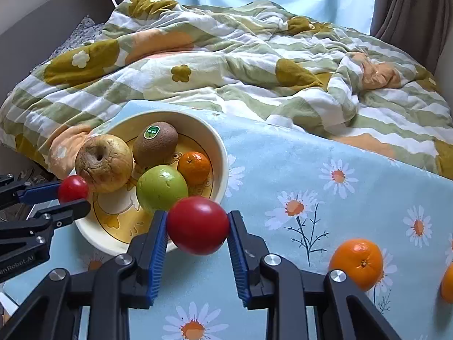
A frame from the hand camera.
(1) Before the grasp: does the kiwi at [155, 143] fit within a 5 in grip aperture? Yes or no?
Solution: Yes.
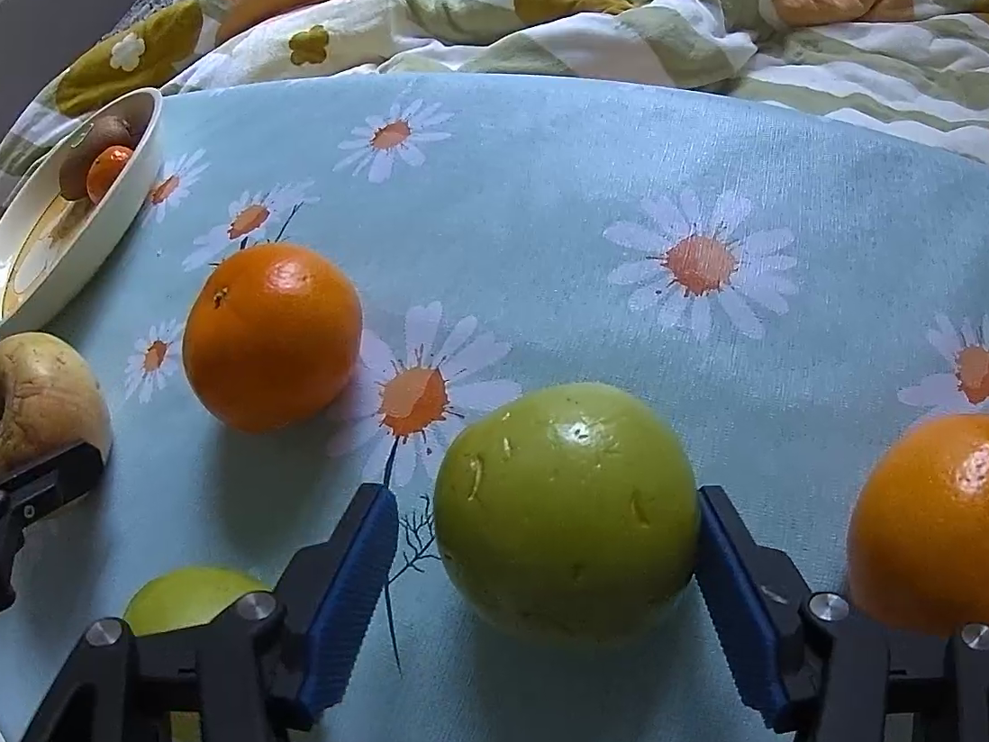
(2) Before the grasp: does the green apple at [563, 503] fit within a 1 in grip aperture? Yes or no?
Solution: No.
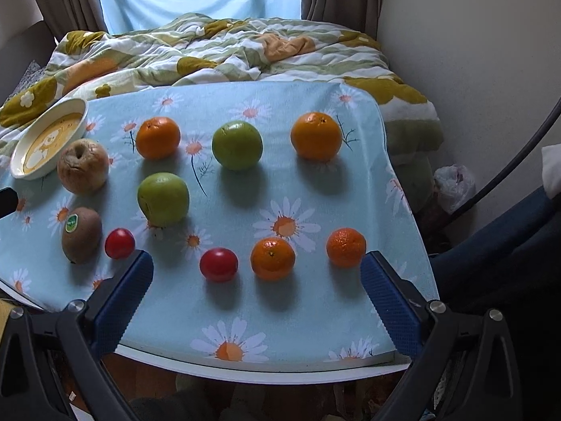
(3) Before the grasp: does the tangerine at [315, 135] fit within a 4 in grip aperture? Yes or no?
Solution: Yes.
